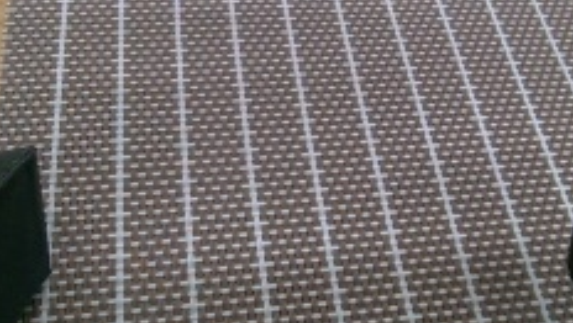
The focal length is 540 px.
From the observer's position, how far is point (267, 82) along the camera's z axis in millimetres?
116

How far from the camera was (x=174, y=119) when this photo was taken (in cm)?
10.9

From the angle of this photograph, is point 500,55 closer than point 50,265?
No

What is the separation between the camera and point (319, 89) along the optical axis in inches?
4.58

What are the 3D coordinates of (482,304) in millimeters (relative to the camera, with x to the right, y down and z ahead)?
(36, 26, 100)

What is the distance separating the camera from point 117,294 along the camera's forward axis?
0.093 metres

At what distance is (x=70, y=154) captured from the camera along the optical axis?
4.06 inches

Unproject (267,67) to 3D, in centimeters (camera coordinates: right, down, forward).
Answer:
(-0.4, -2.1, 11.7)

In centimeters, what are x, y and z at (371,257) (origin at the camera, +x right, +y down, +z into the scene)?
(1.6, 1.8, 10.2)

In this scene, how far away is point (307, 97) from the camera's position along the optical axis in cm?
11.5

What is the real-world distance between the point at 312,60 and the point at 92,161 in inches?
2.04

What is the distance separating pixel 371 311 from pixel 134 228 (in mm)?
45

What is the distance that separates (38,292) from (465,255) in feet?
0.256

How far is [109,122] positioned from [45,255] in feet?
0.096

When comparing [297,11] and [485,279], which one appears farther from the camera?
[297,11]

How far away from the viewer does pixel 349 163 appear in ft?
0.359

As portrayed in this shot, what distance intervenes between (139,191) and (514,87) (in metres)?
0.086

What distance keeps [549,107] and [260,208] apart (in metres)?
0.070

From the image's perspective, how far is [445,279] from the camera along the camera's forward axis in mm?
102

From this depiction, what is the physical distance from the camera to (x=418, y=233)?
105mm
